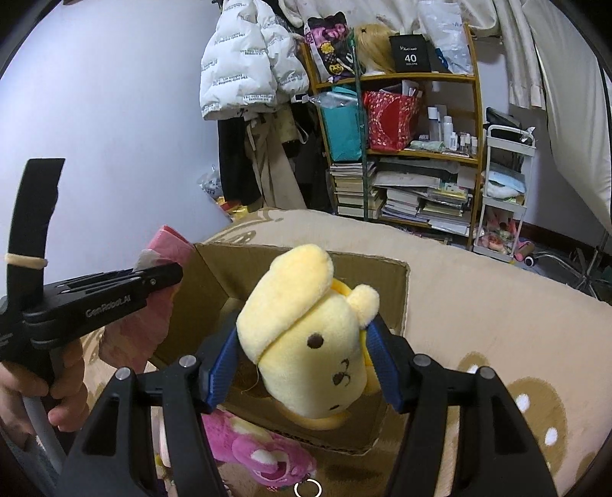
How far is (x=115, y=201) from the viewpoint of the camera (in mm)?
857

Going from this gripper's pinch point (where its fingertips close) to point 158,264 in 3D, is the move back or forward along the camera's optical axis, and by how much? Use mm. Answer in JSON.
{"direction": "forward", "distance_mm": 51}

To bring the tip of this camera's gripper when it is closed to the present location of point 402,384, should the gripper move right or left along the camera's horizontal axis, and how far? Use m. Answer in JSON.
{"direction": "right", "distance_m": 0.030}

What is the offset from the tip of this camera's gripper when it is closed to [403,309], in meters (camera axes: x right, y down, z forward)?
(0.068, 0.003, 0.023)

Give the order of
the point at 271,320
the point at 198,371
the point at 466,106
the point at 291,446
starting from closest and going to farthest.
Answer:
the point at 198,371 → the point at 271,320 → the point at 291,446 → the point at 466,106

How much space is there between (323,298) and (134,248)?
4.162ft

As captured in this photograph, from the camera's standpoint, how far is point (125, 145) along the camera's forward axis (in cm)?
80.7

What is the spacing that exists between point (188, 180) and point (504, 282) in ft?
4.399

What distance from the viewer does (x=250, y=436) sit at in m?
0.147

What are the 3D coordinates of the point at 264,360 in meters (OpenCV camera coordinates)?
(-0.017, 0.045, 0.092)

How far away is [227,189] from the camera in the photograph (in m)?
1.112

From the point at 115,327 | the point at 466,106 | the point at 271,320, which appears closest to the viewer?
the point at 271,320

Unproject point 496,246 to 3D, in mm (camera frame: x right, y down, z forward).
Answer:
(830, -33, 775)

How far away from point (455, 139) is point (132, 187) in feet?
4.870

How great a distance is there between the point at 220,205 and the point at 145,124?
2.030ft

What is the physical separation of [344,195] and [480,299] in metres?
0.905

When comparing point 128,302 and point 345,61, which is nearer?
point 128,302

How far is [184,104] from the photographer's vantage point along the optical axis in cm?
94.9

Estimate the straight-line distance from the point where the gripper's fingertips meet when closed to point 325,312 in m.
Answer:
0.040

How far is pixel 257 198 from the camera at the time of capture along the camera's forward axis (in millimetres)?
1172

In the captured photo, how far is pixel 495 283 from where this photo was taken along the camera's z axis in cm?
26.6

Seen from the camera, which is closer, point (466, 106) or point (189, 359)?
point (189, 359)

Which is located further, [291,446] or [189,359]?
[291,446]

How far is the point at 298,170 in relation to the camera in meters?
1.151

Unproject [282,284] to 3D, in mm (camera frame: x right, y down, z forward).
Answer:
(-9, 12, 95)

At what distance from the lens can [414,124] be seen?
81.0 centimetres

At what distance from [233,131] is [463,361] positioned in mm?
1137
